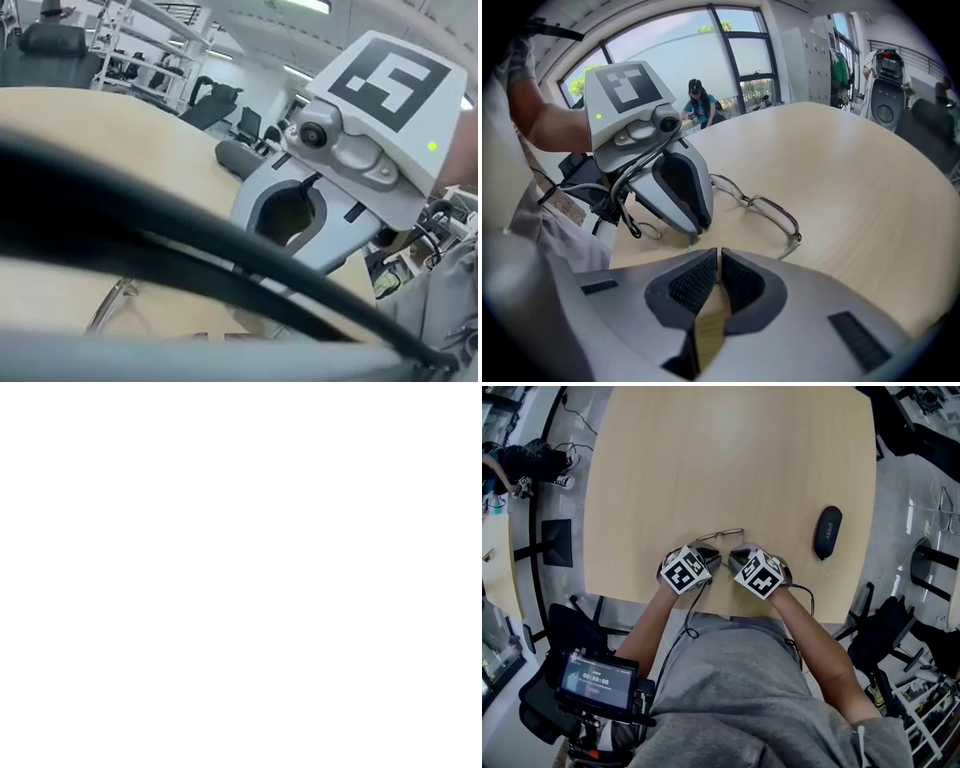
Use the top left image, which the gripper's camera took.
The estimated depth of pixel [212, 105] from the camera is 157.3 centimeters.
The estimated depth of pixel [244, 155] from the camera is 40.0 centimeters.
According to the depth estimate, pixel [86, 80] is 84.7 centimeters from the camera.
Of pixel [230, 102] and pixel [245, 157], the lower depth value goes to pixel [245, 157].
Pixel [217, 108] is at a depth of 153.5 centimeters.
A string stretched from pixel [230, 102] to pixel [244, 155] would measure 128.7 centimeters.
